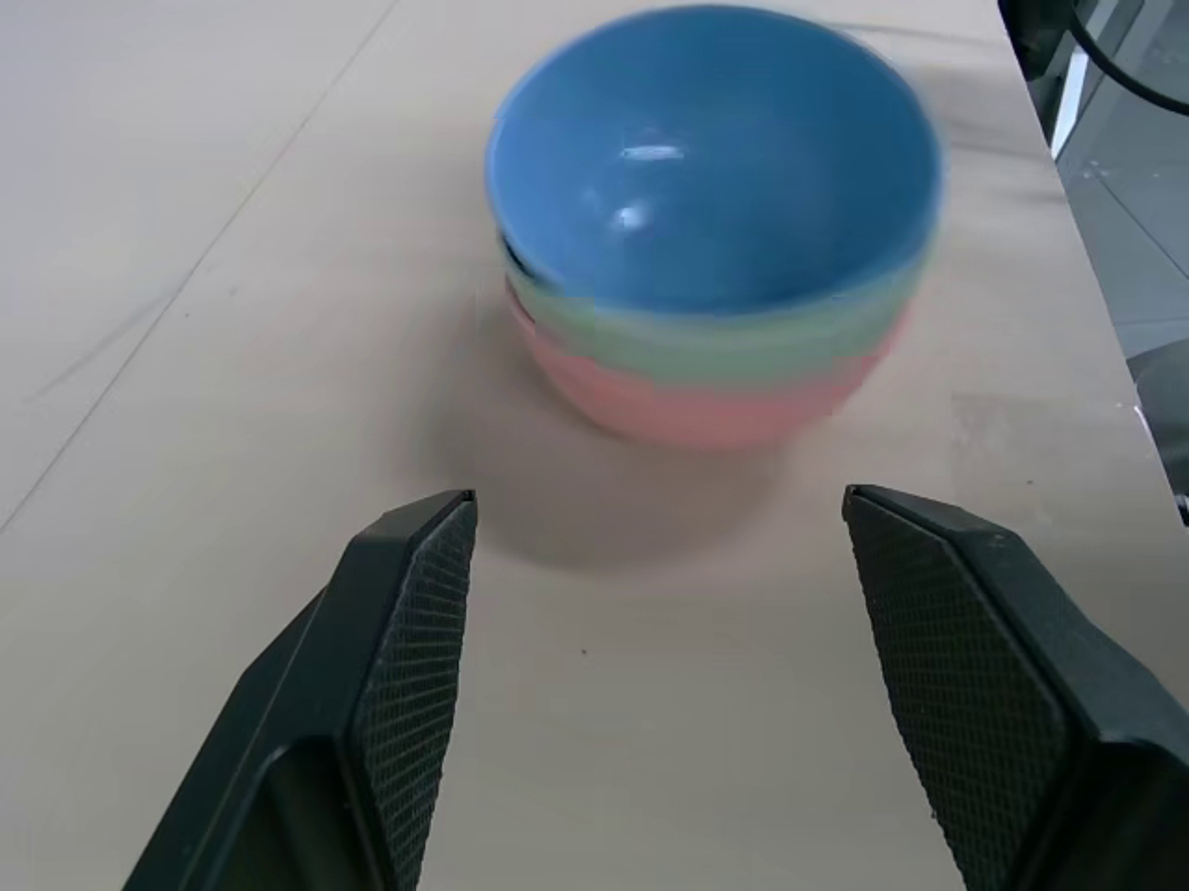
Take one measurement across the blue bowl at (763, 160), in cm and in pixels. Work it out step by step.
Actual size ≈ 13.8 cm
Edge pixels: (487, 160), (940, 160)
Size in the image = 940 - 487 = 453 px
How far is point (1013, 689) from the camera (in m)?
0.064
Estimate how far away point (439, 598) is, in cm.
8.1
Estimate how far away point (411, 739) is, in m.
0.070
